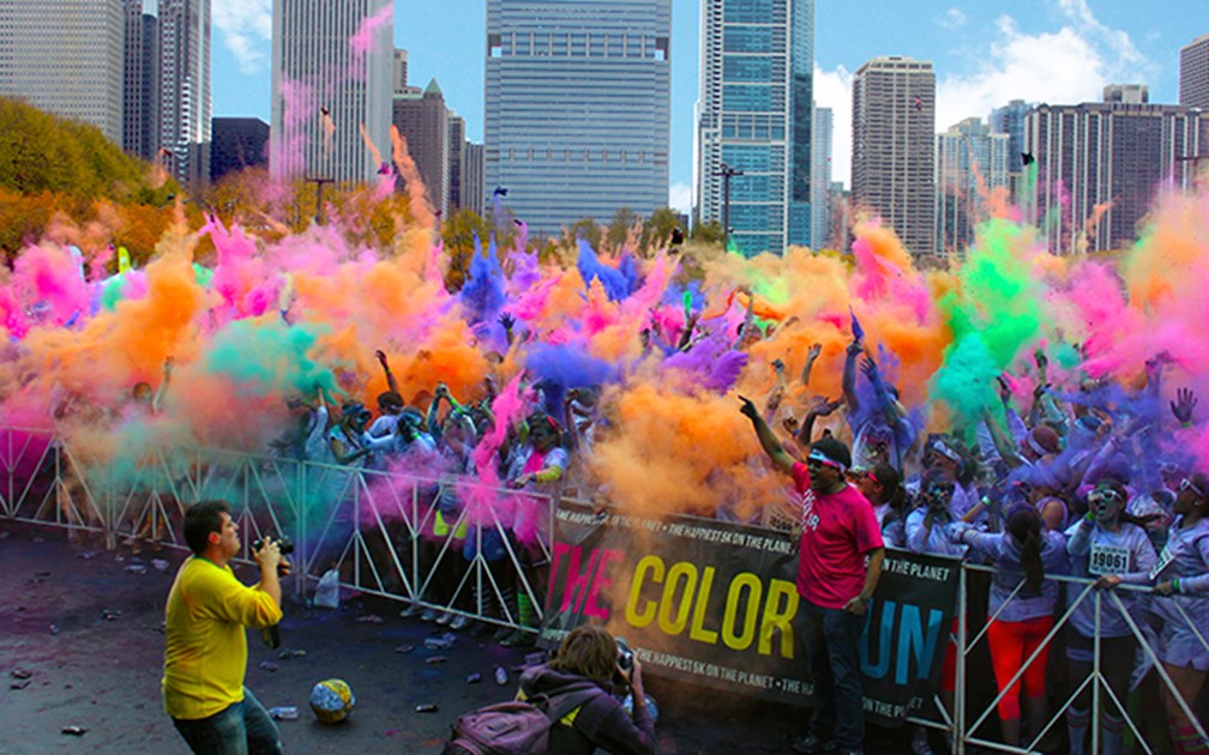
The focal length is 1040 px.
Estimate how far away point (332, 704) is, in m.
6.531
